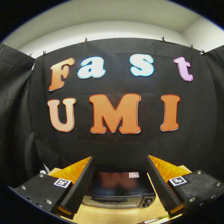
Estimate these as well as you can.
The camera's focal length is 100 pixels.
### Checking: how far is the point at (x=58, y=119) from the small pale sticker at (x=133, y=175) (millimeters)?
Approx. 701 millimeters

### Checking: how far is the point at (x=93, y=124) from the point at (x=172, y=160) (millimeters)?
Approx. 716 millimeters

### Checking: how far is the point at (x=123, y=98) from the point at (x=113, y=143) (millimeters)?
Approx. 362 millimeters

